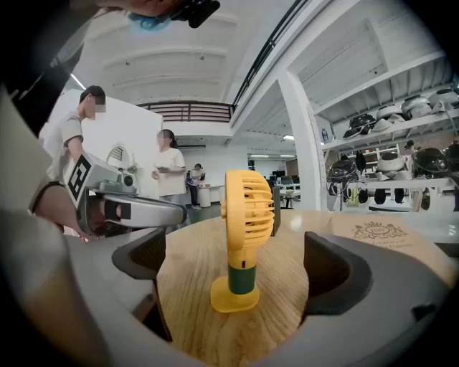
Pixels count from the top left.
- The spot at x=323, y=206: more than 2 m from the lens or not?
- no
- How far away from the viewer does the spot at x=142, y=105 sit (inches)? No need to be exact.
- roughly 108 in
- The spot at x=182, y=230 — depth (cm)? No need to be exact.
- roughly 31 cm
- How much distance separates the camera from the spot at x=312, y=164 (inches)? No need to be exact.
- roughly 40 in
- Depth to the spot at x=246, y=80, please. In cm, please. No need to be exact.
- roughly 238 cm
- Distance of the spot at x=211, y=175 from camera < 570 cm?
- yes
